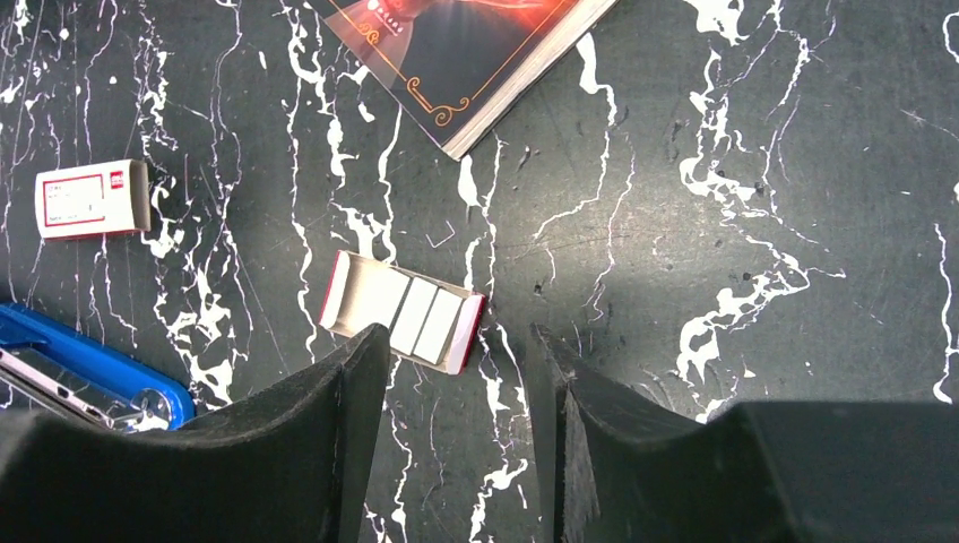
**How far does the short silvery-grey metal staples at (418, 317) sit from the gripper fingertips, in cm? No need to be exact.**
About 8 cm.

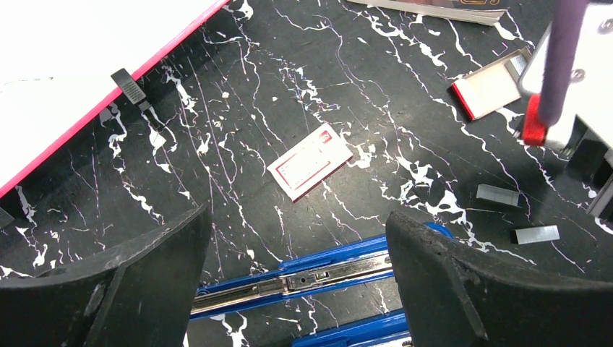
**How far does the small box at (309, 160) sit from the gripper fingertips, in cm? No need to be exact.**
About 13 cm.

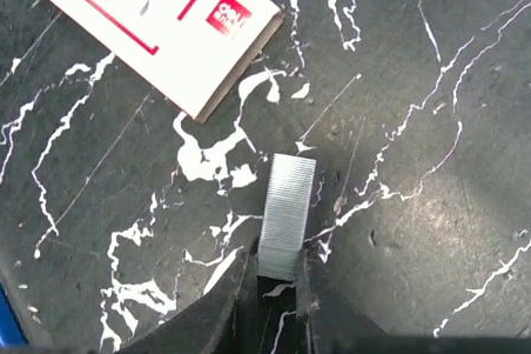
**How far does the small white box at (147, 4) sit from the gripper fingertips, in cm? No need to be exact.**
About 8 cm.

